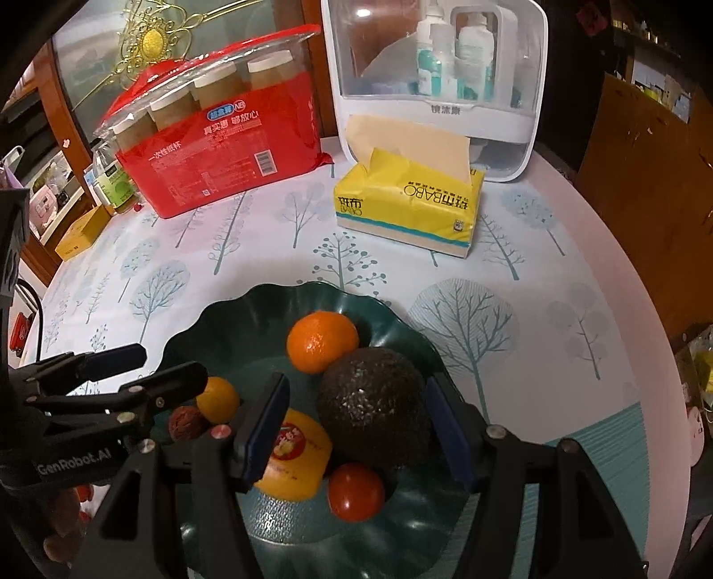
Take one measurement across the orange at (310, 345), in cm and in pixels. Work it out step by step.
True size ≈ 4.6 cm
Endpoints: (289, 360), (350, 319)
Size in the image = √((350 - 289)² + (360 - 319)²) = 73 px
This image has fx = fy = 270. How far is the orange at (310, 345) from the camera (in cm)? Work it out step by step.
Depth = focal length × true size / size in the image = 270 × 4.6 / 73 = 17.0 cm
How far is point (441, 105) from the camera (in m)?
0.217
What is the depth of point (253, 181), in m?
0.335
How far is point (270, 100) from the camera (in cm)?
23.9
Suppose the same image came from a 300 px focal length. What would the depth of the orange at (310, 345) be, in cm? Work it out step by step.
Depth = focal length × true size / size in the image = 300 × 4.6 / 73 = 18.9 cm
